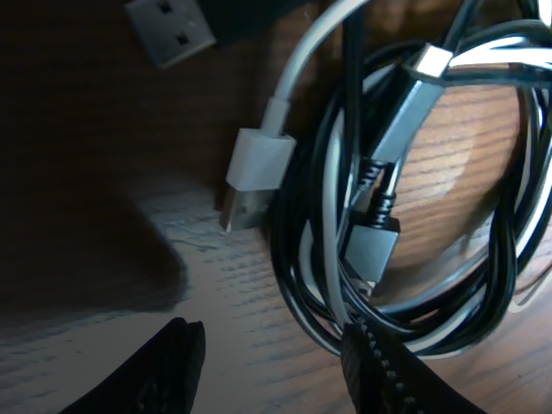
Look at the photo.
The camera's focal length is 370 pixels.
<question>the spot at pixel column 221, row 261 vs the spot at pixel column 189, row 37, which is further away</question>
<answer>I think the spot at pixel column 221, row 261.</answer>
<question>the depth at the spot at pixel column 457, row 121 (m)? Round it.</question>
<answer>Depth: 0.12 metres.</answer>
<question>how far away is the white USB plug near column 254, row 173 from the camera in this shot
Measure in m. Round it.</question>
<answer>The depth is 0.09 metres.</answer>
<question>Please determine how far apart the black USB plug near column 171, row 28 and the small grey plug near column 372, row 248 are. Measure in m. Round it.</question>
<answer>Looks like 0.08 metres.</answer>
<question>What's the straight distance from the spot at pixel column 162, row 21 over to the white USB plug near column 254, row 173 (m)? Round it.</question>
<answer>The distance is about 0.04 metres.</answer>
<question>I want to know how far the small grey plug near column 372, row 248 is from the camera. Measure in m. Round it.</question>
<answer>That's 0.11 metres.</answer>
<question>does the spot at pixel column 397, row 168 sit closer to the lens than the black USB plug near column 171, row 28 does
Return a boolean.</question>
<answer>False</answer>
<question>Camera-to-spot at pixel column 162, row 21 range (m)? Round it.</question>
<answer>Roughly 0.07 metres.</answer>
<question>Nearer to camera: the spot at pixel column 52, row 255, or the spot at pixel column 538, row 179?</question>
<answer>Should be the spot at pixel column 52, row 255.</answer>
